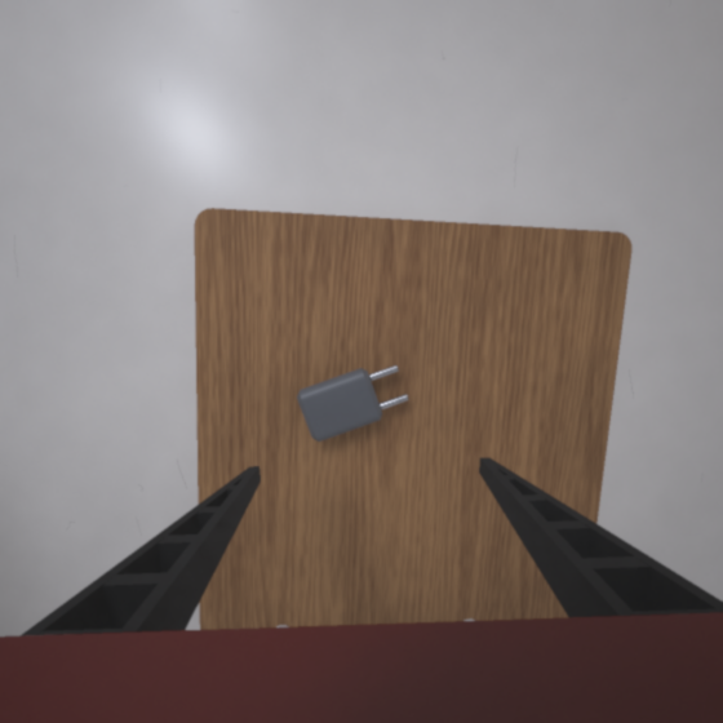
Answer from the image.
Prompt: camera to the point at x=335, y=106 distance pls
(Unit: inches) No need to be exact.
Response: 8 inches.

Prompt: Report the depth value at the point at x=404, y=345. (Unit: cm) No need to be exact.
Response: 21 centimeters.

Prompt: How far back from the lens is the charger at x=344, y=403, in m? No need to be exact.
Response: 0.20 meters.

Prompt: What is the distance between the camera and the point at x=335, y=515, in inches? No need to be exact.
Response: 9 inches.

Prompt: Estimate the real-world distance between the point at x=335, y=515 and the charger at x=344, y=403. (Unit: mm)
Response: 80 millimeters.

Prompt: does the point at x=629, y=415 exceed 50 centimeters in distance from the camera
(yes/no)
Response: No.

